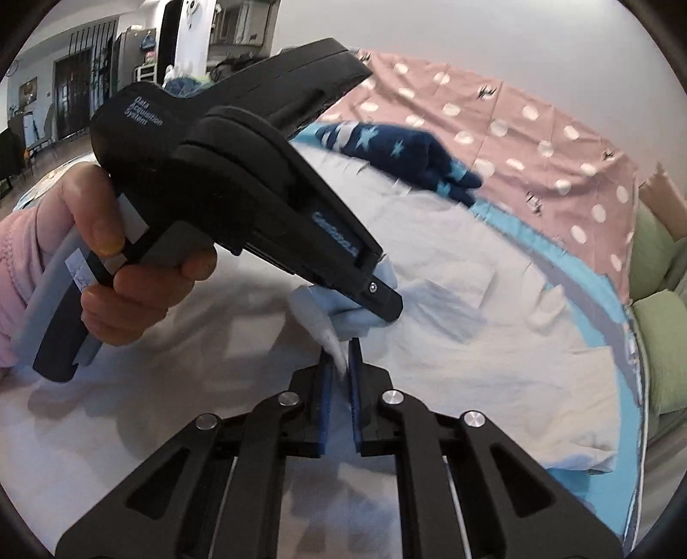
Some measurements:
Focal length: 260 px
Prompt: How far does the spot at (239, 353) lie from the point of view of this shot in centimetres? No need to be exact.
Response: 13

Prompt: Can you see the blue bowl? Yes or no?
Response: No.

